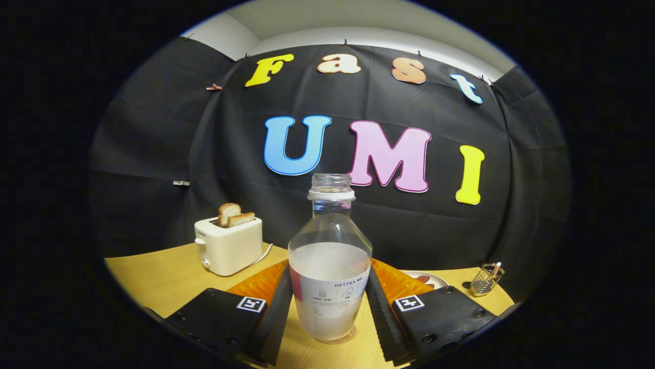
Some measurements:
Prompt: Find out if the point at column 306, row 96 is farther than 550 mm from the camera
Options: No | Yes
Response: Yes

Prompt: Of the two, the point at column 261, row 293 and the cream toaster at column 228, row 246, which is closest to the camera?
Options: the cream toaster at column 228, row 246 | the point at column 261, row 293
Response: the point at column 261, row 293

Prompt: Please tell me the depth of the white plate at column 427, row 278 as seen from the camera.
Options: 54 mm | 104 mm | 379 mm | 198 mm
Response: 379 mm

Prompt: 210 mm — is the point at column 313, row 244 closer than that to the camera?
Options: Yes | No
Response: Yes

